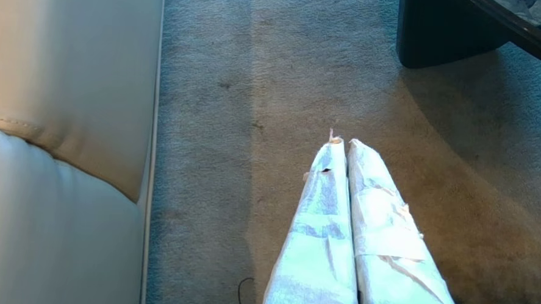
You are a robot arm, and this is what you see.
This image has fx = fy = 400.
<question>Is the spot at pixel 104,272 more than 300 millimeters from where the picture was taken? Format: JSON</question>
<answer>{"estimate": true}</answer>
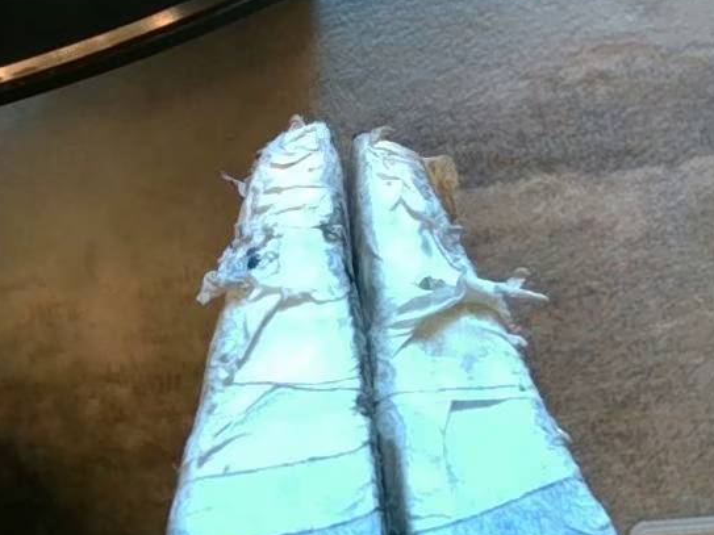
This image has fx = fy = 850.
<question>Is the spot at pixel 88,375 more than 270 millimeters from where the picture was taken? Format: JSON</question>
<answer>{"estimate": true}</answer>
